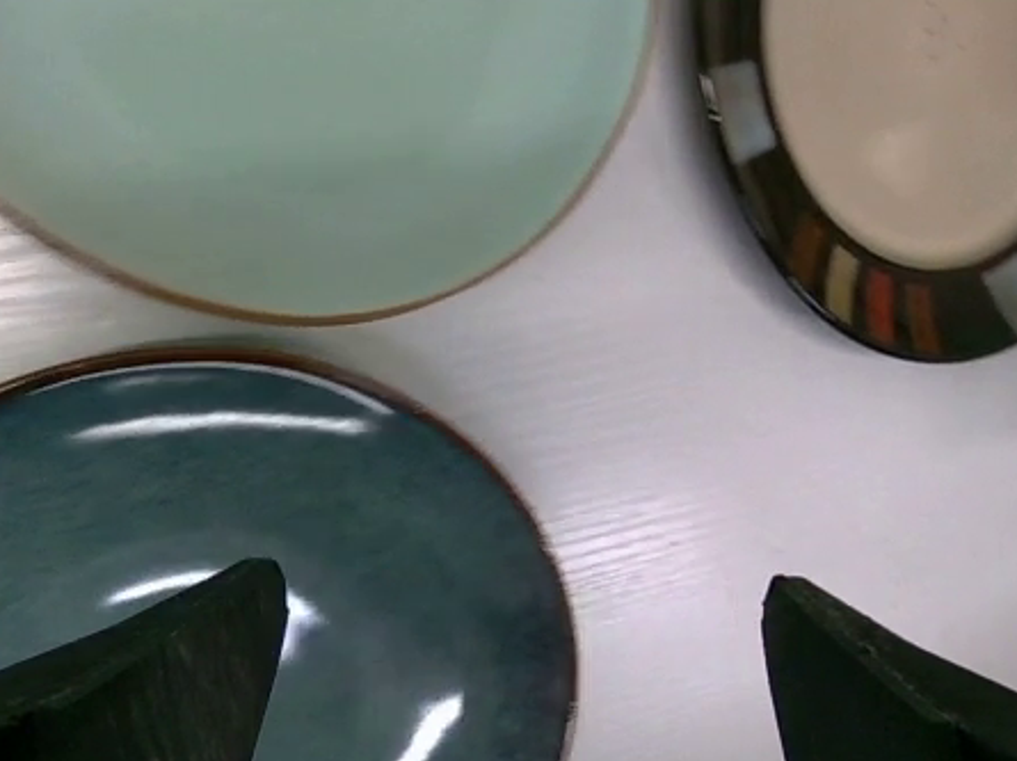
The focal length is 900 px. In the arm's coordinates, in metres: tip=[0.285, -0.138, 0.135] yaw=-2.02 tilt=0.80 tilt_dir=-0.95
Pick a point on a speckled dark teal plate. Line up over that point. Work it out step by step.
Speckled dark teal plate: at (81, 490)
Where the gripper would land: (360, 476)
Error right in the picture ≈ -0.068 m
Error up in the picture ≈ 0.001 m
Picture right, in the arm's axes = (cos(yaw), sin(yaw)) = (cos(-2.02), sin(-2.02)) = (-0.434, -0.901)
Picture up, in the arm's axes = (-sin(yaw), cos(yaw)) = (0.901, -0.434)
Move = error right · picture right + error up · picture up = -0.068 · (-0.434, -0.901) + 0.001 · (0.901, -0.434) = (0.030, 0.061) m
Goal = tip + move = (0.285, -0.138) + (0.030, 0.061) = (0.315, -0.077) m
Length of the move = √(0.030² + 0.061²) = 0.068 m
Lined up to begin with (within 0.02 m)? 0.068 ≥ 0.02, so no
